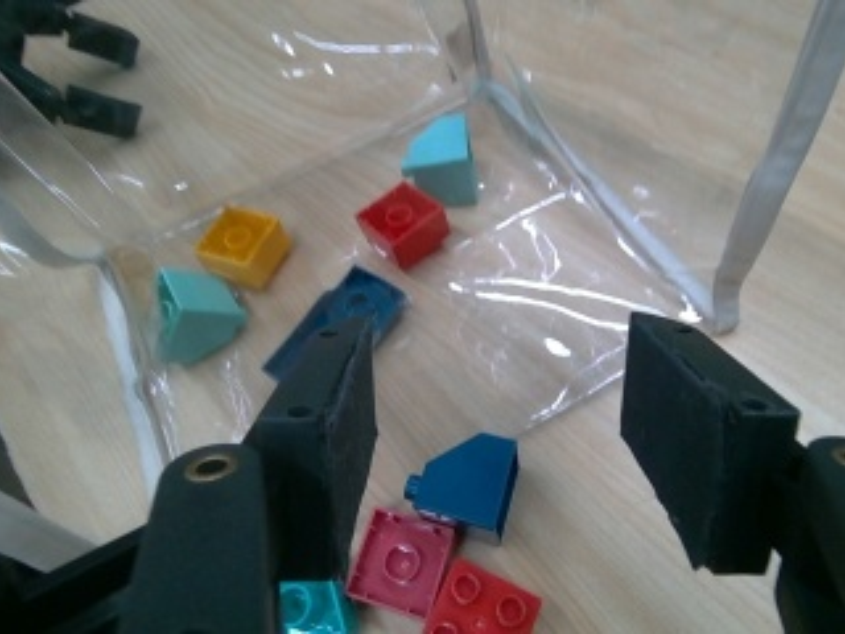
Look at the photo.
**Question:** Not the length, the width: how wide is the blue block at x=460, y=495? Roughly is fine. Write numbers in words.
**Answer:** Three centimetres.

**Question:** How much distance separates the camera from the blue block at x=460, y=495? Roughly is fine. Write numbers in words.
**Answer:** Nineteen centimetres.

